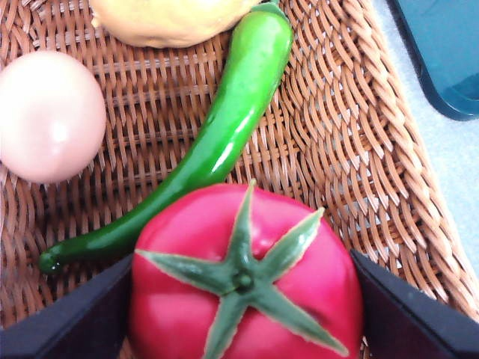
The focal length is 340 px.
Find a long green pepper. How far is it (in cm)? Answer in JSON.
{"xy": [233, 127], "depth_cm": 15.5}
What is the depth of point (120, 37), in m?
0.17
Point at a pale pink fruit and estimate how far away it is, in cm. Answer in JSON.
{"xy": [49, 115], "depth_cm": 13.7}
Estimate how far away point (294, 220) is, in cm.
10.4
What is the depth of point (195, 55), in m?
0.20
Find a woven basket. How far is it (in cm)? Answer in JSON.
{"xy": [337, 149], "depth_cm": 16.7}
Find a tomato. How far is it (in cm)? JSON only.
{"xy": [242, 277], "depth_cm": 9.3}
